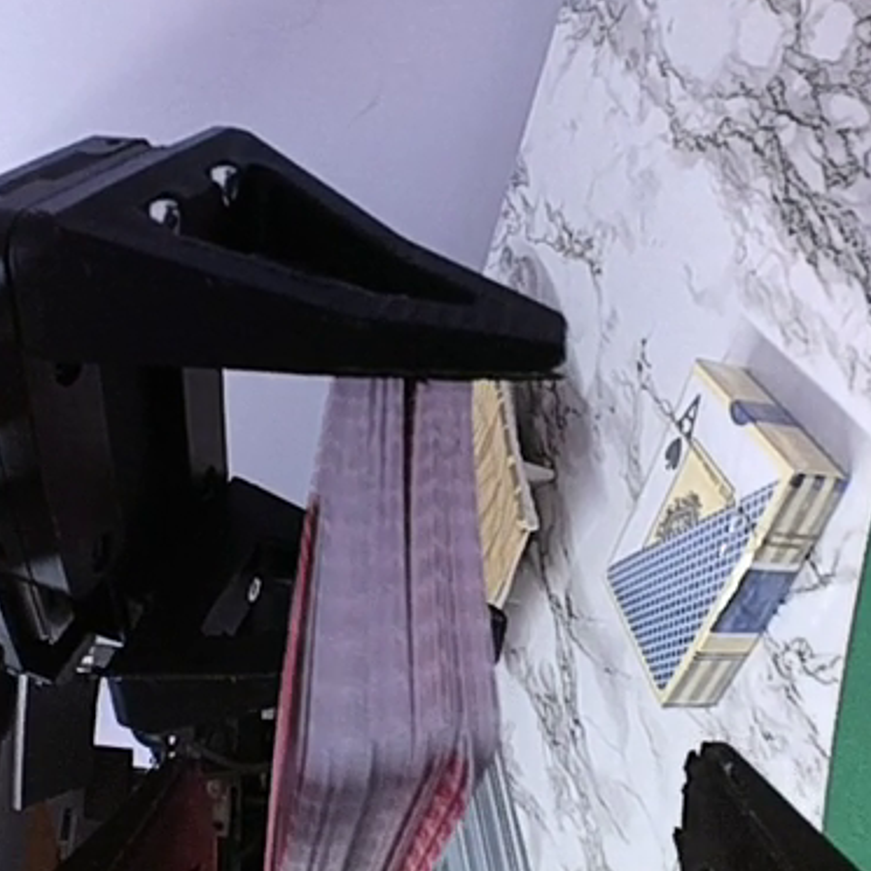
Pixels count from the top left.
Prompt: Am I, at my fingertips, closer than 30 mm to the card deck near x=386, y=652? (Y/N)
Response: N

